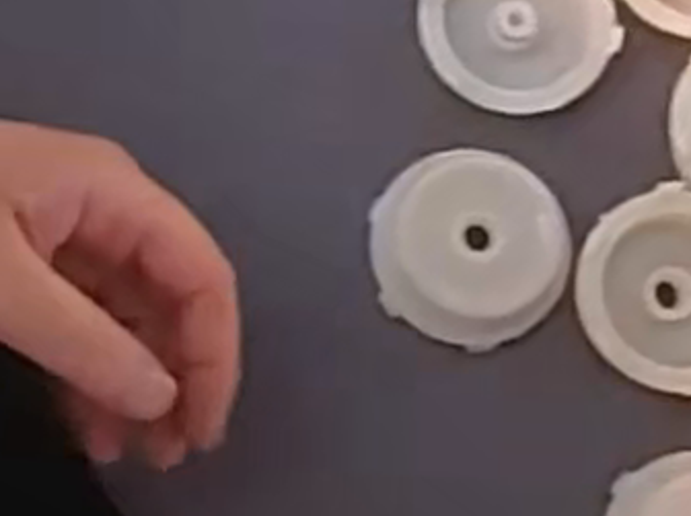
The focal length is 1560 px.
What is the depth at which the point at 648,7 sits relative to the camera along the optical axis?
449 millimetres

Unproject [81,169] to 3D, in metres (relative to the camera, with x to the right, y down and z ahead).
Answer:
(-0.062, -0.021, 0.362)

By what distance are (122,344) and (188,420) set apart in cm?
2.9

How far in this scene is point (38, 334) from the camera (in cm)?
35.5

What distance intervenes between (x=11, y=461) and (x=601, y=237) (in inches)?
11.12

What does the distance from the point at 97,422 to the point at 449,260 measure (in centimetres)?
10.7

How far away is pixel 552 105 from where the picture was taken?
1.438 feet

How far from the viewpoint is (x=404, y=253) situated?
1.419 ft

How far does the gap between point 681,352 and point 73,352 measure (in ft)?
0.57

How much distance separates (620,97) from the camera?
449 mm

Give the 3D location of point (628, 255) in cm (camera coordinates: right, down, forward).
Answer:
(8.0, -0.1, 44.8)

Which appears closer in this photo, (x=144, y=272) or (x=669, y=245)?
(x=144, y=272)

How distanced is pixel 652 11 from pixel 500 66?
45mm

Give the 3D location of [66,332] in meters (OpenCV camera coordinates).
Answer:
(-0.064, 0.017, 0.355)

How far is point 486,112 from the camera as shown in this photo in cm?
44.3

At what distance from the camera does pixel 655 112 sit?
45.0 centimetres

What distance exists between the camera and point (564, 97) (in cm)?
43.7

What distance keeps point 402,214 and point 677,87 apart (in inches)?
3.46

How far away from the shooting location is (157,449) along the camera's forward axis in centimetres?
38.5
